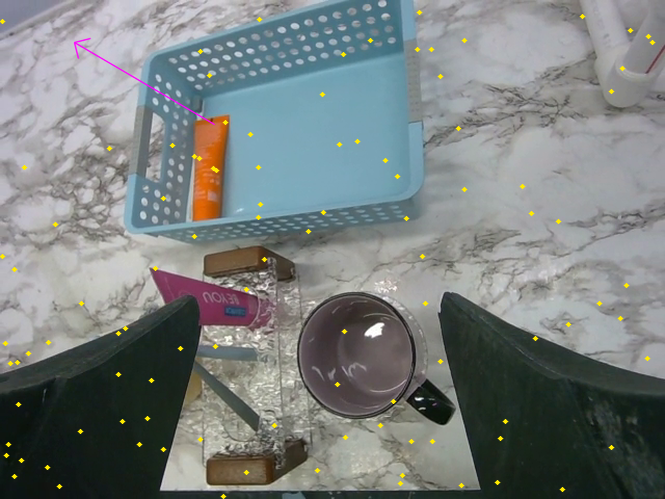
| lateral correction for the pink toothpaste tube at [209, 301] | left |
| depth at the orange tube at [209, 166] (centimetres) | 45.7 |
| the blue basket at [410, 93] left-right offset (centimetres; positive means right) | +6.9 |
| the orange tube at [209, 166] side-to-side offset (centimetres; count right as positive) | -13.5 |
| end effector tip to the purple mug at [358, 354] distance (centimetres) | 24.1 |
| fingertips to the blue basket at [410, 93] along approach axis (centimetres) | 23.2 |
